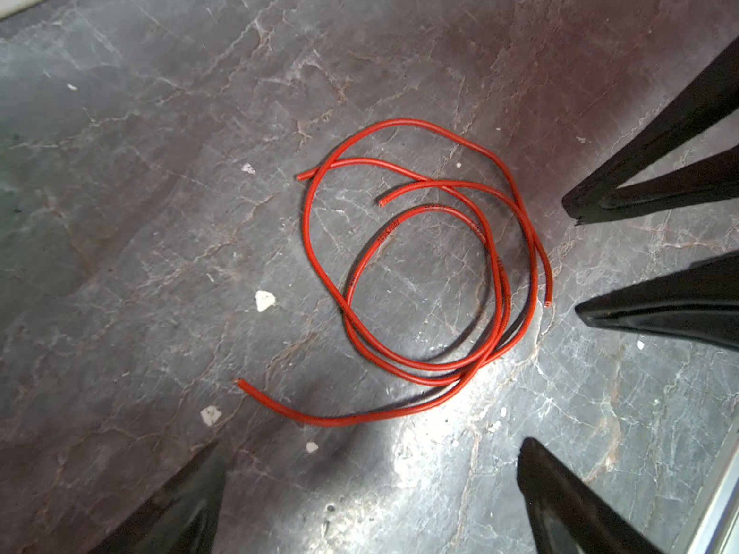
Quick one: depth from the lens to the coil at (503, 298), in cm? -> 17.2
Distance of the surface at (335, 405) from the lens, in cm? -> 14.3
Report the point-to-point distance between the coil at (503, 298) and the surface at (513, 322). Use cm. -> 1.3
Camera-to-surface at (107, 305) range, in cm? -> 13.0
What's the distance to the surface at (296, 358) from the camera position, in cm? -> 14.3
